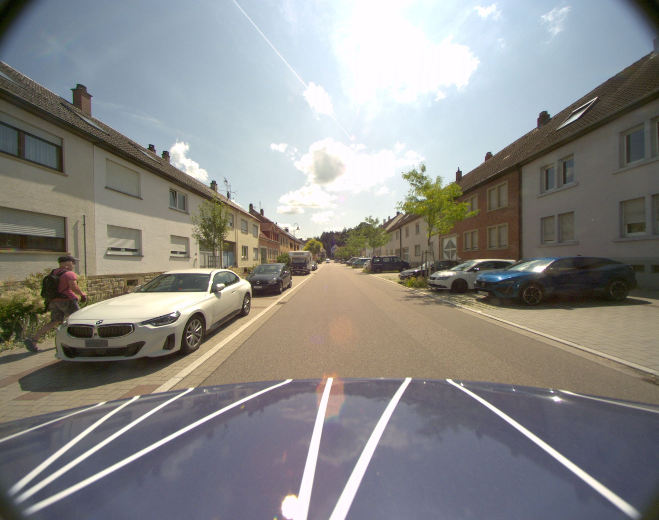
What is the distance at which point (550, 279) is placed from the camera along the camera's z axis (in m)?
7.11

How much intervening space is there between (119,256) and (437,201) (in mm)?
14850

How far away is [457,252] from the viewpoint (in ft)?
72.4

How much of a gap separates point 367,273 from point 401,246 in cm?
1499

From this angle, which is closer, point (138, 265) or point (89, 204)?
point (89, 204)

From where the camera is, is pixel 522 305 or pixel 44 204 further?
pixel 44 204

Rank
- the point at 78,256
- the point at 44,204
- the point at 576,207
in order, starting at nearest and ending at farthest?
the point at 44,204
the point at 78,256
the point at 576,207

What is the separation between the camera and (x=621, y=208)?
9685mm

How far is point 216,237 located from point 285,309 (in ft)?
12.6

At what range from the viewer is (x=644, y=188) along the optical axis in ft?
29.1

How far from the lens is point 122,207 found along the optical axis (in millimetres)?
10820

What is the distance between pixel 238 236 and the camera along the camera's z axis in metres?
23.6

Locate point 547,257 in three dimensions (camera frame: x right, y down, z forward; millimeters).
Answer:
(12102, -306, 12901)

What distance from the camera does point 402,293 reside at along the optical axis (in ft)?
36.3

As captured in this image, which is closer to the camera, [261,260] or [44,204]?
[44,204]

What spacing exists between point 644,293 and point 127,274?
2167 cm

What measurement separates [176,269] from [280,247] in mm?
27242

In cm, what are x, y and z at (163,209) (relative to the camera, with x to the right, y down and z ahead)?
(-967, -309, 1338)

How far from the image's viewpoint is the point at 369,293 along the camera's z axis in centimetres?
1139

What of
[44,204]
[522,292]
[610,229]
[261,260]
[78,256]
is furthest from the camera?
[261,260]

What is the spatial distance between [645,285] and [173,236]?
22.4 m

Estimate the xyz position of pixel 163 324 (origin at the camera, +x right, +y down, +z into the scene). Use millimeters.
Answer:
(-2566, 955, 3554)

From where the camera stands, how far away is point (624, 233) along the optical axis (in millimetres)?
9670
